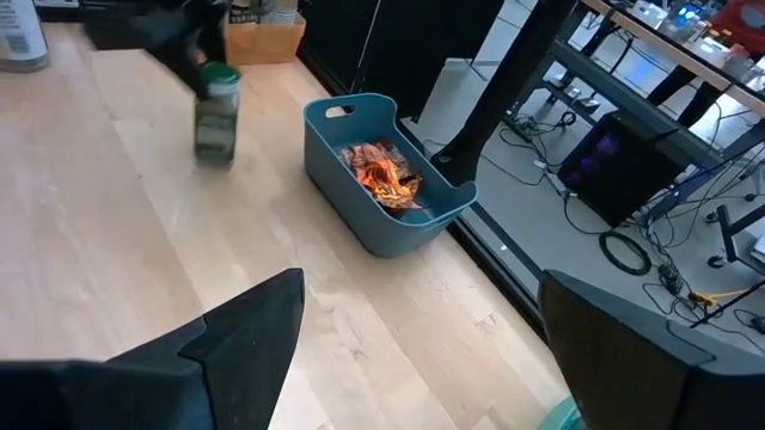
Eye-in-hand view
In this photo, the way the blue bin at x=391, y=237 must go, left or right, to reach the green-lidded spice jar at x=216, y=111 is left.
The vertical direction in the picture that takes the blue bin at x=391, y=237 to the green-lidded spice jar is up.
